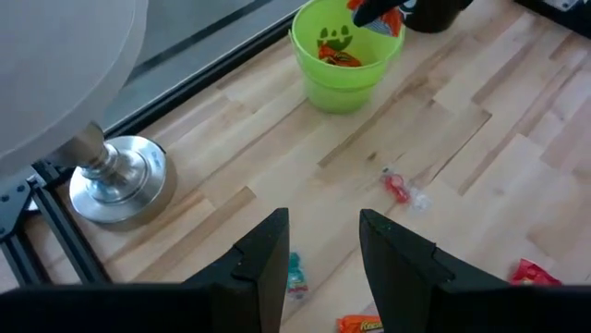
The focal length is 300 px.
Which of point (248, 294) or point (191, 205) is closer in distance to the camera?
point (248, 294)

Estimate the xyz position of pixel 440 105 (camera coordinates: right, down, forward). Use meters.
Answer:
(0.231, -0.102, 0.482)

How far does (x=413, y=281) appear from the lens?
2.64 inches

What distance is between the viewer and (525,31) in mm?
554

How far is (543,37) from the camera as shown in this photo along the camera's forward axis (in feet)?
1.794

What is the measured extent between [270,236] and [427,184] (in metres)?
0.390

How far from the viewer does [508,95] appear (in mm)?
490

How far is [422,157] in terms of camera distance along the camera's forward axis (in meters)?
0.440

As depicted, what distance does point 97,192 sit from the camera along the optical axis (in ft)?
1.225

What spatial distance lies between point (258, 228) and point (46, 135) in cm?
15.1

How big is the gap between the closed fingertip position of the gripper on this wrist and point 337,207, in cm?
30.3

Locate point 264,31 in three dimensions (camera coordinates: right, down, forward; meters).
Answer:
(-0.060, -0.246, 0.535)

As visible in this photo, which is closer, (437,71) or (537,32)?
(437,71)

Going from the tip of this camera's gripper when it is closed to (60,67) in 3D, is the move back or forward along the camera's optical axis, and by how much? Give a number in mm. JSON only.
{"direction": "forward", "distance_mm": 44}

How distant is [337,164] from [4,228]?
43.9 centimetres

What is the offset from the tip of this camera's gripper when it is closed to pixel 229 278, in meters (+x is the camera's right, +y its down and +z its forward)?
(-0.024, 0.003, -0.050)

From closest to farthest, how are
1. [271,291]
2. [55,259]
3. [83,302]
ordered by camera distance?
1. [83,302]
2. [271,291]
3. [55,259]

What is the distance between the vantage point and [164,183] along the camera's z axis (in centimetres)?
39.7

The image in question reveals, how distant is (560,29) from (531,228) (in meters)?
0.419

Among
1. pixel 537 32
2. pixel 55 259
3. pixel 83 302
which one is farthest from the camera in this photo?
pixel 537 32

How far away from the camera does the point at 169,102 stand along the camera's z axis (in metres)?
0.470

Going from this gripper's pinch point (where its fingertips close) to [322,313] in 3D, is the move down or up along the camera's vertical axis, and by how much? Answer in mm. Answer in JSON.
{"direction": "down", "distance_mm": 150}

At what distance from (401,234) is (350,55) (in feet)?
1.529

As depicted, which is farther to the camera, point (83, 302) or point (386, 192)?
point (386, 192)

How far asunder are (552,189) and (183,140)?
1.773 feet

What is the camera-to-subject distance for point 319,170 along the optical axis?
432 millimetres

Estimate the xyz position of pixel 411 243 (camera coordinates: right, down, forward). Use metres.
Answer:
(0.029, 0.019, 0.077)
